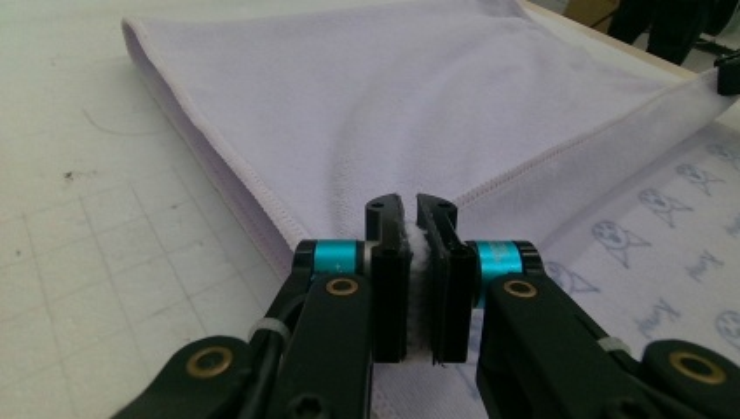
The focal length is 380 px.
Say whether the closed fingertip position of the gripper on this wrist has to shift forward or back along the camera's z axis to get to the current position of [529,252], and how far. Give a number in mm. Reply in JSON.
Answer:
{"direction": "back", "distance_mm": 30}

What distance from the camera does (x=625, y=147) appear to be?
0.218 meters

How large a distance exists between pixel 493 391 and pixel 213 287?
0.110 metres

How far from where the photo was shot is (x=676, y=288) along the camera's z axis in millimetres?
177

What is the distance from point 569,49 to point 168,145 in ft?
1.208

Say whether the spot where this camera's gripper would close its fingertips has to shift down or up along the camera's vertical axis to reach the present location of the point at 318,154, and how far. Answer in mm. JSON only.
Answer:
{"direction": "up", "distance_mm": 37}

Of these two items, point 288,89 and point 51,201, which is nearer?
point 51,201

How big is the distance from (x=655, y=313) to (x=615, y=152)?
0.092 metres

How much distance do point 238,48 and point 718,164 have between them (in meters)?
0.346

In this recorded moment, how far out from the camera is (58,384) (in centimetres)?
11.3

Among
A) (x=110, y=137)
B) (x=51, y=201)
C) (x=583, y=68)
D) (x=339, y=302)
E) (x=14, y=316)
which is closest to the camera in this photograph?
(x=339, y=302)

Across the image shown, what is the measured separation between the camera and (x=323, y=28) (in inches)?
11.87

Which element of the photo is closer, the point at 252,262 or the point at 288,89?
the point at 252,262

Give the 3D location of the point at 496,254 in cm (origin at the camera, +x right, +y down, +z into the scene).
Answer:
(2.8, 1.0, 8.3)

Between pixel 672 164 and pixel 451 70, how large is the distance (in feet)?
0.548

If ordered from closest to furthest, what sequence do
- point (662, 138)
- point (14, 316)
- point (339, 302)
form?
point (339, 302)
point (14, 316)
point (662, 138)

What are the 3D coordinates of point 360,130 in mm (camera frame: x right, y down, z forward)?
(-6, -47, 224)

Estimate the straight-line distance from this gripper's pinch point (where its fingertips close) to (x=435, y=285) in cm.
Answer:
3.1

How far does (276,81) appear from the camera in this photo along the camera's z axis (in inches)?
9.77

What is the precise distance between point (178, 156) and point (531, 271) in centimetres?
17.6

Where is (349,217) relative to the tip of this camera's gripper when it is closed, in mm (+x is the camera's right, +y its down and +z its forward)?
(-19, -4, 63)

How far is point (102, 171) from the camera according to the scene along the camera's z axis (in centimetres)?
17.6

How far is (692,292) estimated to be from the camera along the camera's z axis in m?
0.177

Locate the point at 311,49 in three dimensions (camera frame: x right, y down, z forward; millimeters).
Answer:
(-44, -119, 281)

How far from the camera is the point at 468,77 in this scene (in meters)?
0.293

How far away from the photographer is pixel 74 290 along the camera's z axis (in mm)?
134

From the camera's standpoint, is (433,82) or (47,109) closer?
(47,109)
